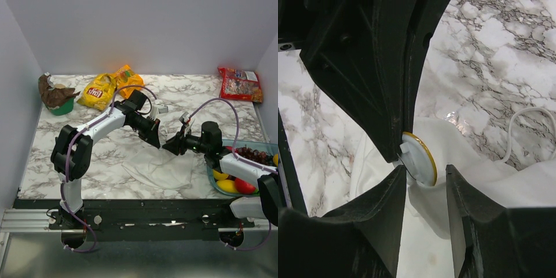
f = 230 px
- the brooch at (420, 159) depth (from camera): 13.9 cm
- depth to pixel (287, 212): 3.7 cm
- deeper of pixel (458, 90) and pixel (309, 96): pixel (309, 96)
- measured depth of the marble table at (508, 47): 29.2 cm
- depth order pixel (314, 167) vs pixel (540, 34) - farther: pixel (314, 167)
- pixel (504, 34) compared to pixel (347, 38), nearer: pixel (347, 38)
